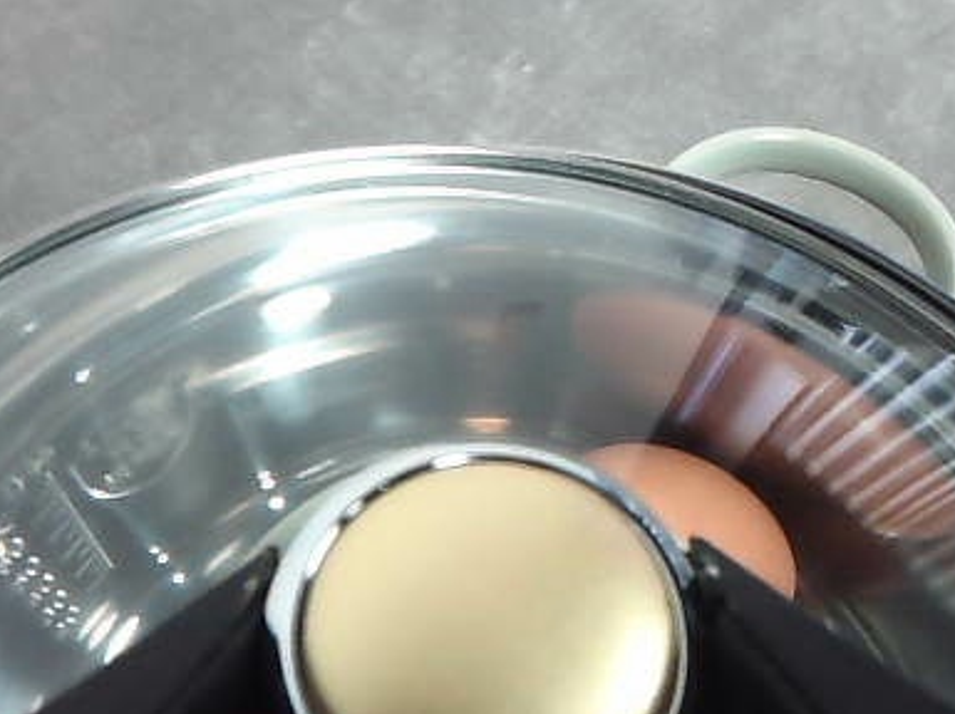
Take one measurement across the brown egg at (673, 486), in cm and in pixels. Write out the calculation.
Actual span ≈ 4.4 cm
Edges: (605, 449), (792, 553)
Span in the image = √((792 − 605)² + (553 − 449)²) = 214 px
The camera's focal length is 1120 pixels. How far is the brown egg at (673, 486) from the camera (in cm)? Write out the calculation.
Depth = focal length × actual span ÷ span in the image = 1120 × 4.4 ÷ 214 = 23.0 cm
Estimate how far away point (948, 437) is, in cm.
20.5
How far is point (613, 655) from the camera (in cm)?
10.6
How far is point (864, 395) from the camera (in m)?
0.213
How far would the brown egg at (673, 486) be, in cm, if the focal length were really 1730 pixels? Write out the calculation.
Depth = focal length × actual span ÷ span in the image = 1730 × 4.4 ÷ 214 = 35.6 cm
